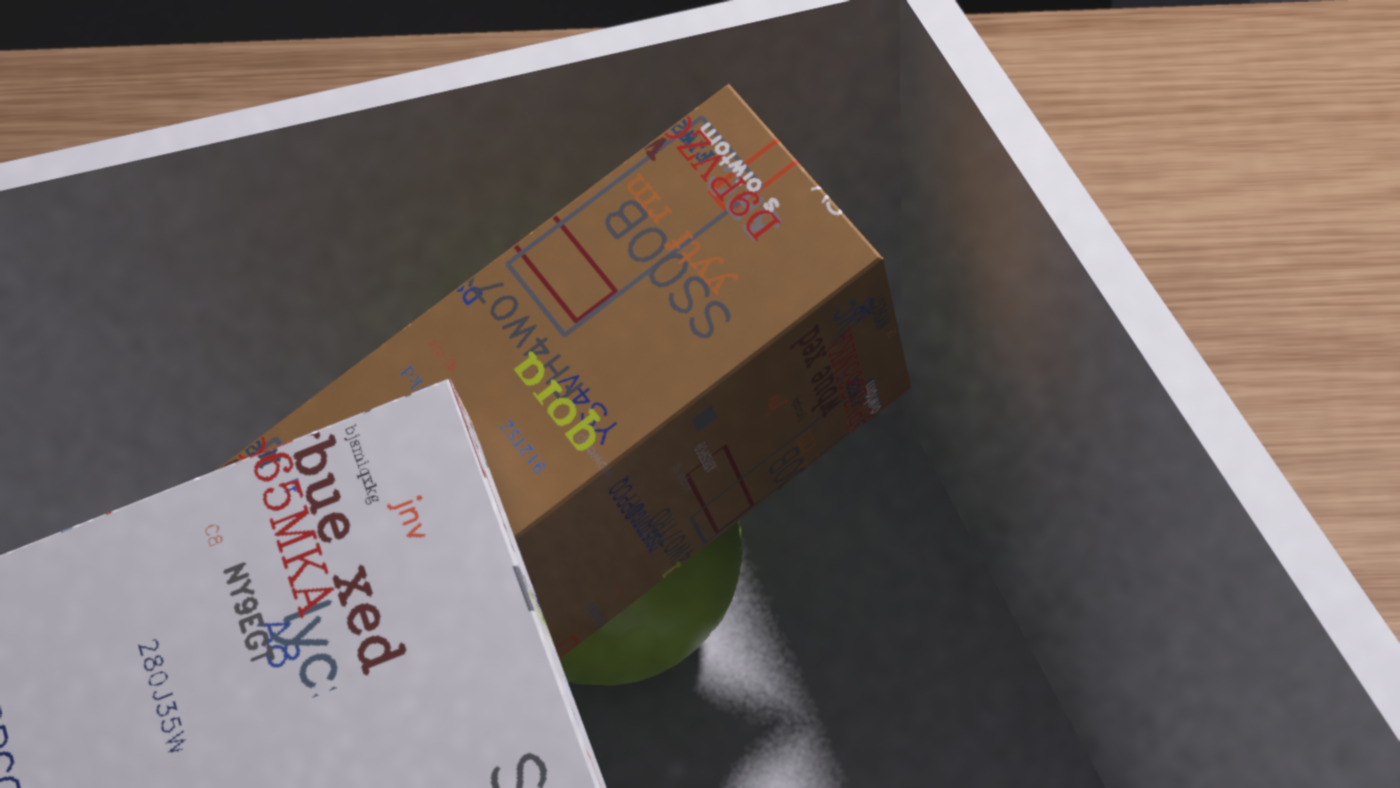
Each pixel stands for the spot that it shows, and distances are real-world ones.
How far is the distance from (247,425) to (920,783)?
0.748 feet

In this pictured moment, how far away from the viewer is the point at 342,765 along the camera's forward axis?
1.714 feet

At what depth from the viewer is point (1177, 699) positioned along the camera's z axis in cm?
60.7

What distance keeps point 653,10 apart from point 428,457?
1.667 metres

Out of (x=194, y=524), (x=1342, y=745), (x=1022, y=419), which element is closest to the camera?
(x=1342, y=745)

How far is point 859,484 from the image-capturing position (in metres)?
0.780

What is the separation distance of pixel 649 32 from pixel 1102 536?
19.2cm

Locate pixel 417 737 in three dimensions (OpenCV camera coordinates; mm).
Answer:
(-62, 75, 523)

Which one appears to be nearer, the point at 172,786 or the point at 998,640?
the point at 172,786

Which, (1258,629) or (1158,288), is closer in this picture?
(1258,629)

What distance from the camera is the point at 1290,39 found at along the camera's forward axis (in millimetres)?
950

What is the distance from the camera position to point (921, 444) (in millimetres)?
791

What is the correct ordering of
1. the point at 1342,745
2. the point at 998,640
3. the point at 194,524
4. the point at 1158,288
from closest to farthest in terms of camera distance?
the point at 1342,745 < the point at 194,524 < the point at 998,640 < the point at 1158,288

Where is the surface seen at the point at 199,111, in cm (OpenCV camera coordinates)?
(-20.0, -11.3, 96.0)

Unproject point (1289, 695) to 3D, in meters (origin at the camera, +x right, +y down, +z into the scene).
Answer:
(0.131, 0.067, 0.534)

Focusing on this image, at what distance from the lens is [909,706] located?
712 millimetres

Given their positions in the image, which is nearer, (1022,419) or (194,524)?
(194,524)

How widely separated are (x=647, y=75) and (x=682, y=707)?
18.8cm

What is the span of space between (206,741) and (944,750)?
0.817 ft

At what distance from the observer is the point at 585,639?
0.680m

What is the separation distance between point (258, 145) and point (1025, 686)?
10.77 inches

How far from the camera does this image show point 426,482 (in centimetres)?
54.9

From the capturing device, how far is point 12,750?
534mm
